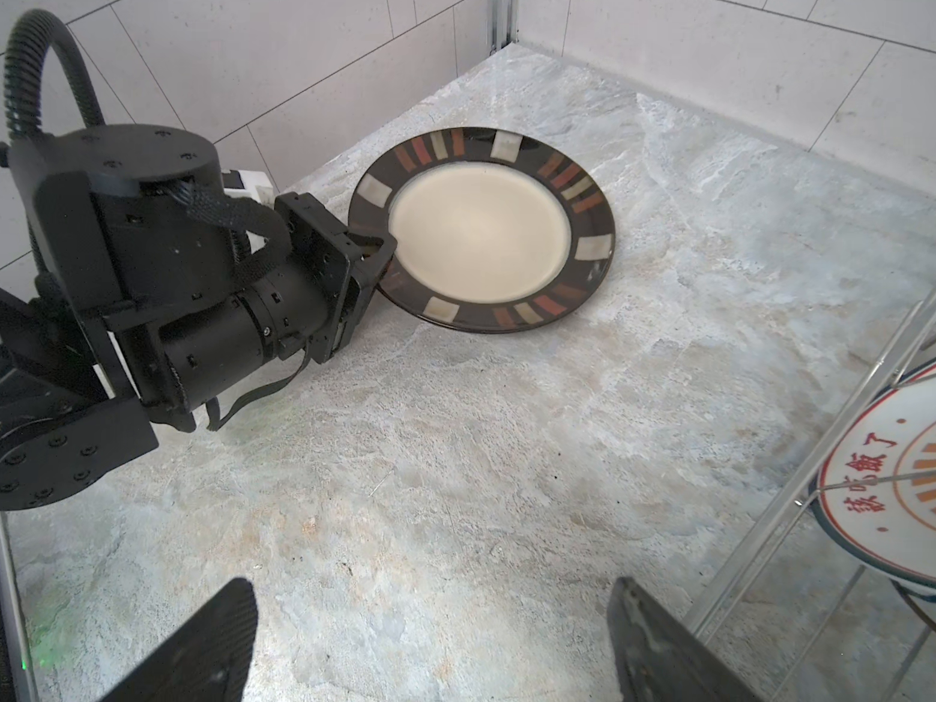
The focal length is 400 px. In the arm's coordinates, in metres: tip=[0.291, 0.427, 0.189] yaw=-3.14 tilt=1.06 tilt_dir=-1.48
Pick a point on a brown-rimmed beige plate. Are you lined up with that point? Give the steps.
Brown-rimmed beige plate: pixel (480, 236)
Spot straight below the gripper: (458, 636)
Error right in the image ≈ 0.036 m
Error up in the image ≈ 0.289 m
Image right, in the arm's axes = (cos(yaw), sin(yaw)) = (cos(-3.14), sin(-3.14)) = (-1.000, -0.002)
Image up, in the arm's axes = (-sin(yaw), cos(yaw)) = (0.002, -1.000)
Move = error right × image right + error up × image up = 0.036 × (-1.000, -0.002) + 0.289 × (0.002, -1.000) = (-0.035, -0.289) m
Target = tip + move = (0.291, 0.427) + (-0.035, -0.289) = (0.256, 0.138) m
Length of the move = √((-0.035)² + (-0.289)²) = 0.291 m
Lined up (within 0.02 m)? 0.291 ≥ 0.02, so no
